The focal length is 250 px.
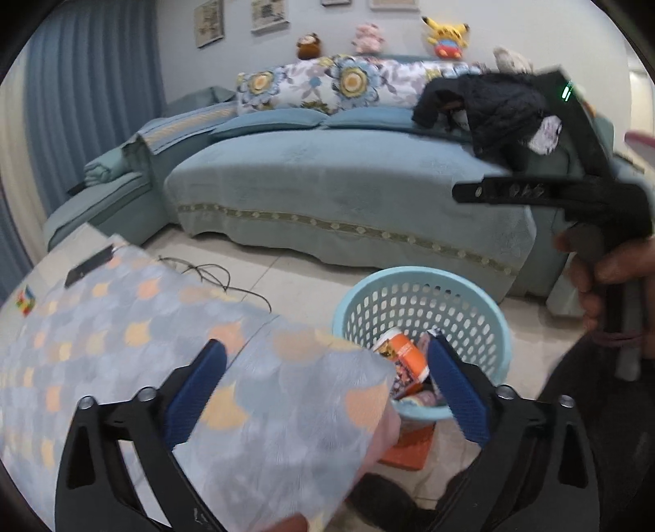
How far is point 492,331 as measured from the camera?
13.15 inches

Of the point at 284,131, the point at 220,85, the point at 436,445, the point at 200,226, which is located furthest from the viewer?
the point at 220,85

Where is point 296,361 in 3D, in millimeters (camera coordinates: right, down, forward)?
(-30, 86, 230)

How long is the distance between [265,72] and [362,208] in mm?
1139

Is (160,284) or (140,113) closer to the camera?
(160,284)

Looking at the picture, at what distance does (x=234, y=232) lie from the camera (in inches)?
40.82

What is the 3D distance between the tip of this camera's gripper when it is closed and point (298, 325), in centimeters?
15.1

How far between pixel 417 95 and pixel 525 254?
809 mm

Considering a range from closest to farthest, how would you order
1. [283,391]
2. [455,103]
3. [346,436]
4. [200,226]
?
[346,436]
[283,391]
[455,103]
[200,226]

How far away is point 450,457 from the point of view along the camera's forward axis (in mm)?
398

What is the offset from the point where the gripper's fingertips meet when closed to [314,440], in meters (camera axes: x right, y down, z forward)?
(-0.011, 0.101, 0.039)

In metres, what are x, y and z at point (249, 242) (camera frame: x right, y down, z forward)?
(-0.337, -0.125, 1.039)

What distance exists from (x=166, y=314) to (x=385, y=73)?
125.2cm

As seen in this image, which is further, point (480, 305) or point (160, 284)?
point (480, 305)

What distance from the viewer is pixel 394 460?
0.379 meters

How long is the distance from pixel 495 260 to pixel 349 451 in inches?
27.82

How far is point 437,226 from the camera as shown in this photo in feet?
2.216

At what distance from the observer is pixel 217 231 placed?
110.2 centimetres

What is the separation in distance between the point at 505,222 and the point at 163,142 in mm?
1439

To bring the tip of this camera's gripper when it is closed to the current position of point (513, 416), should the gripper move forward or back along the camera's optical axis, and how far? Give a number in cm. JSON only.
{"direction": "back", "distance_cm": 7.9}

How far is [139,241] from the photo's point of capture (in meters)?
1.127

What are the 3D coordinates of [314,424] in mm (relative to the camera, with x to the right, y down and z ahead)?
(-12, 126, 180)

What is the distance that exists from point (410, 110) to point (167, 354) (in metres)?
1.137

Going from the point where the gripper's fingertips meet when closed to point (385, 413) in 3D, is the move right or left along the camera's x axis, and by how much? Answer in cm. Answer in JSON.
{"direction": "right", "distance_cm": 5.0}

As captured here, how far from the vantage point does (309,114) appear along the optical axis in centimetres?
103.1

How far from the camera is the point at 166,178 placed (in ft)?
3.390

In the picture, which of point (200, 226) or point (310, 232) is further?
point (200, 226)
